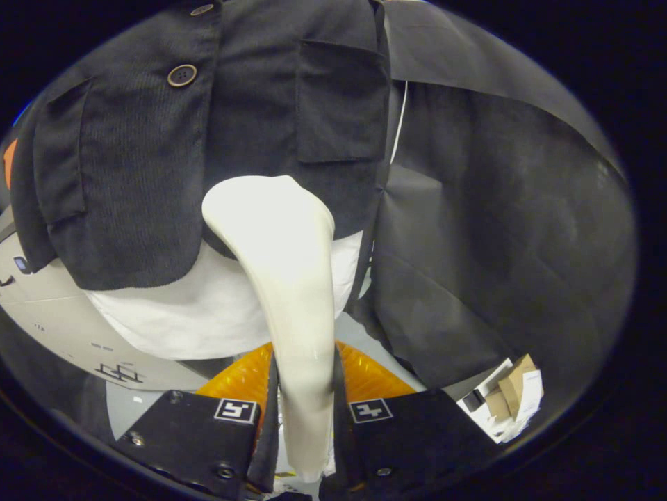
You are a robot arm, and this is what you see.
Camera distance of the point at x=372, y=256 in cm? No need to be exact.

around 97 centimeters

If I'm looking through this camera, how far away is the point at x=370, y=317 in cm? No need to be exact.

around 107 centimeters

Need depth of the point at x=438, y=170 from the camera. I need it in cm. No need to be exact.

around 59 centimeters

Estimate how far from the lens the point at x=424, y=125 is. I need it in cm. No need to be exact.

around 53 centimeters

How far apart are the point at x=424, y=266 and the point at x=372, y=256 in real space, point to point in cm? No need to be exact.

around 27 centimeters

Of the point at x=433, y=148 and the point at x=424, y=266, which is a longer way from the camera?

the point at x=424, y=266

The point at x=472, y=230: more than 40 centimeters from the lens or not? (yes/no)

yes

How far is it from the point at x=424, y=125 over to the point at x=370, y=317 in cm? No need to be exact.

around 98 centimeters

